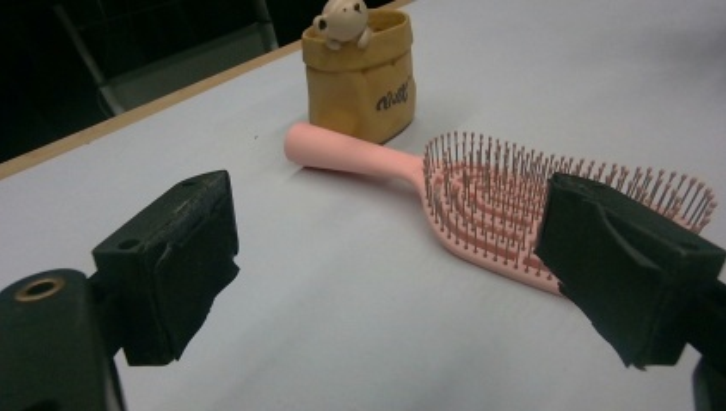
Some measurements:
The depth at the holder at (363, 78) is 24.1 cm.
The depth at the hairbrush at (480, 195) is 20.2 cm.
The depth at pixel (647, 19) is 41.0 cm.
The depth at pixel (565, 387) is 13.6 cm.
The depth at pixel (436, 296) is 17.4 cm.
The depth at pixel (515, 269) is 17.3 cm.
From the camera's viewpoint, the farther of pixel (319, 143) and pixel (475, 291) is pixel (319, 143).
Pixel (351, 159) is at a depth of 23.7 cm.
